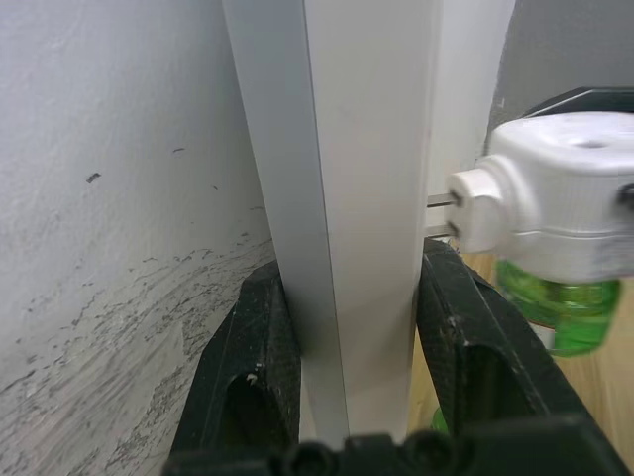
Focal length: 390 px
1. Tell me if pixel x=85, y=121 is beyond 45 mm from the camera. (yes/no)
yes
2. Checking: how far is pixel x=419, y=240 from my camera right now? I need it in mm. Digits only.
72
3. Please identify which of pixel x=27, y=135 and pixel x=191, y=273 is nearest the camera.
pixel x=27, y=135
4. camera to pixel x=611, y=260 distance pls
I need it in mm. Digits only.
92
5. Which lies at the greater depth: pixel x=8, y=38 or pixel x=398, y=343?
pixel x=398, y=343
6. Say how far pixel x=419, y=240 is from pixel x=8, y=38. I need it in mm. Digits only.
78
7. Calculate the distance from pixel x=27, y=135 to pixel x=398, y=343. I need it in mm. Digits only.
83
